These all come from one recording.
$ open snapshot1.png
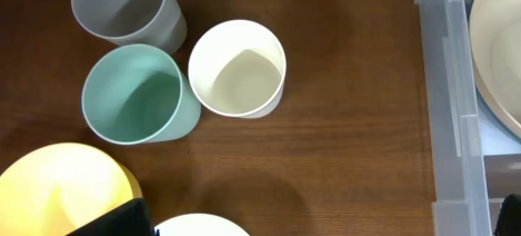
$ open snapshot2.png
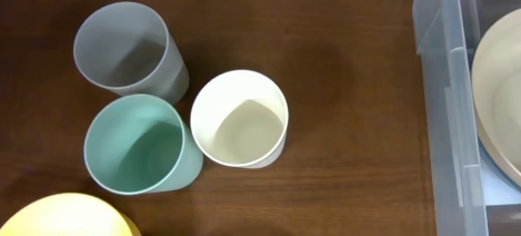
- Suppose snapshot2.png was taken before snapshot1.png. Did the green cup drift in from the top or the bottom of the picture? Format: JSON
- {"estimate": "the bottom"}
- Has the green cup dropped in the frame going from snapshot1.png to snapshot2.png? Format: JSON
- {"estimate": "yes"}
